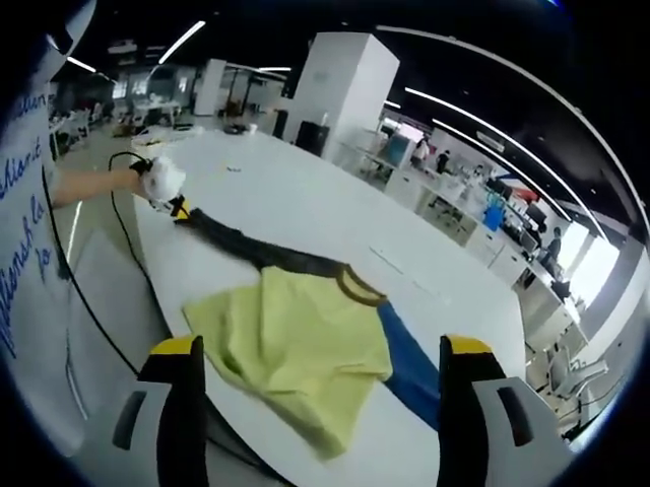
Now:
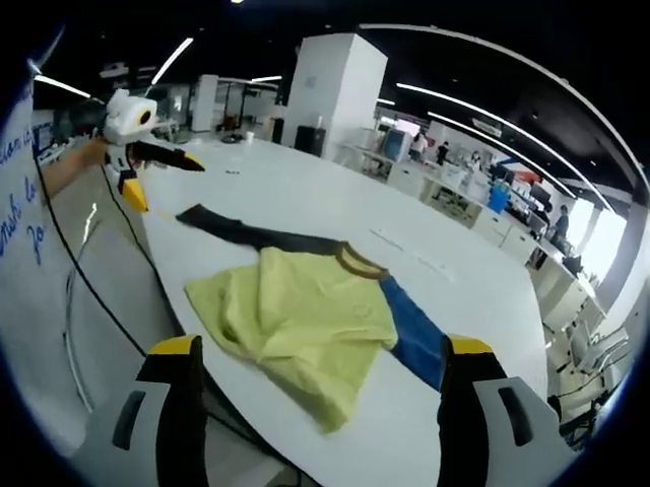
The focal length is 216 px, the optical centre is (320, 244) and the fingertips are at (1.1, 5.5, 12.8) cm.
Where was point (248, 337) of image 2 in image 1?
[250, 368]
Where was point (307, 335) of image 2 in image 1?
[308, 368]
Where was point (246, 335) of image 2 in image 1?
[248, 366]
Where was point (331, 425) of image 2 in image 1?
[330, 453]
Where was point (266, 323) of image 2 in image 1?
[268, 353]
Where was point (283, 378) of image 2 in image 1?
[286, 411]
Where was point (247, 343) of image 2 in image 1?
[249, 375]
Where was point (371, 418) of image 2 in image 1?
[368, 447]
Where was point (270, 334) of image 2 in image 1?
[273, 366]
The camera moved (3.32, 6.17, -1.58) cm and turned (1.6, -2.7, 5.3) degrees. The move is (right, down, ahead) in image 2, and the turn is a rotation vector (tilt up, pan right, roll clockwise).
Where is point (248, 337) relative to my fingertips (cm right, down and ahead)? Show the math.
In image 1: (250, 368)
Lens distortion: too large to triangulate
Estimated depth ≈ 26.8 cm
Right of the camera ≈ -10.0 cm
Down from the camera ≈ 12.9 cm
From the fingertips = (right, down, depth) - fingertips = (-10.0, 12.9, 26.8) - (1.1, 5.5, 12.8) = (-11.1, 7.4, 14.0) cm
Between the fingers? no
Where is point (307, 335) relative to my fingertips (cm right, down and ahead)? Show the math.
In image 1: (308, 368)
Lens distortion: too large to triangulate
Estimated depth ≈ 29.6 cm
Right of the camera ≈ -1.9 cm
Down from the camera ≈ 13.3 cm
From the fingertips = (right, down, depth) - fingertips = (-1.9, 13.3, 29.6) - (1.1, 5.5, 12.8) = (-3.0, 7.8, 16.8) cm
Between the fingers? no
